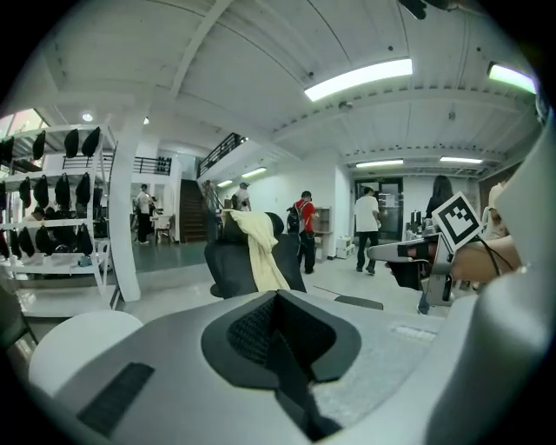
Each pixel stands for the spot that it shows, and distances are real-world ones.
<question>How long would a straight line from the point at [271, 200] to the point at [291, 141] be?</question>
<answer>About 2.00 metres.</answer>
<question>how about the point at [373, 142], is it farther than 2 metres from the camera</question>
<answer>Yes.</answer>
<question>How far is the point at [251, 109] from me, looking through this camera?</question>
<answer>About 1.82 metres.</answer>
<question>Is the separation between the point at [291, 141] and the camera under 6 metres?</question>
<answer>Yes.</answer>
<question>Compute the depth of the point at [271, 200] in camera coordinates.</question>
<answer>About 4.37 metres.</answer>
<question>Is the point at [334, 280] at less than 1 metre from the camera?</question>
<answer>No.</answer>
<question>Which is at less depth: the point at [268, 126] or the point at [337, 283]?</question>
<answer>The point at [337, 283].</answer>
